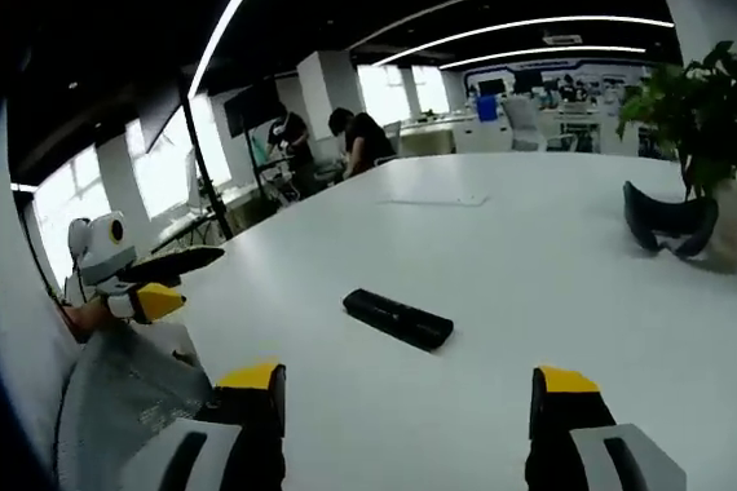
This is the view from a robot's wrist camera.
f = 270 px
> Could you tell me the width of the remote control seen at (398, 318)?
3.7 cm
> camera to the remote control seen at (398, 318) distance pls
28.8 cm
